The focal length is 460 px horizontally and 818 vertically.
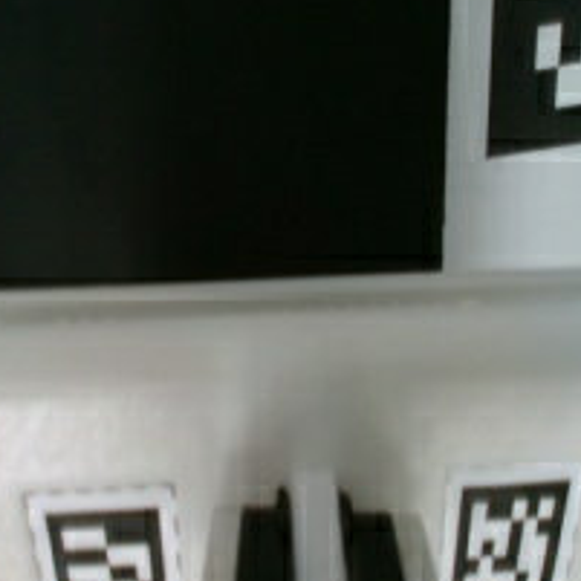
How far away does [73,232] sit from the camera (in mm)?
120

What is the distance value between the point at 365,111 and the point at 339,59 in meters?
0.01

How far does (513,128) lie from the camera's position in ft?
0.40

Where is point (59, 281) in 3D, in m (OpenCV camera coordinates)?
(-0.062, -0.001, 0.122)

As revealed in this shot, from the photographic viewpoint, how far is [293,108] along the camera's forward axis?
117mm

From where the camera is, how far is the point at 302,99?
0.383ft

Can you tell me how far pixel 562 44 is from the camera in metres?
0.12

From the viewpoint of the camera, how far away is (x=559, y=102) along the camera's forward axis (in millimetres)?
121

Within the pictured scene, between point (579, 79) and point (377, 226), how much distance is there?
0.06 m

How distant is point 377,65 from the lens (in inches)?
4.58

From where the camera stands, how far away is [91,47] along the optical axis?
0.11 meters

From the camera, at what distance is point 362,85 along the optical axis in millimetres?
117

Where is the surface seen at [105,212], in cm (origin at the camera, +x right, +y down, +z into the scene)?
(-4.8, -1.1, 11.9)

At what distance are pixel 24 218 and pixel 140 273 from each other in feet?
0.10

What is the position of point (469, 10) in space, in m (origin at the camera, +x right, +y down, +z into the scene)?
(0.045, -0.039, 0.115)

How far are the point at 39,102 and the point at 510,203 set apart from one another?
124 mm

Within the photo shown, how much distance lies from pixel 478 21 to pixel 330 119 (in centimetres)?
3.9

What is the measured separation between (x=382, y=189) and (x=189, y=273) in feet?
0.18
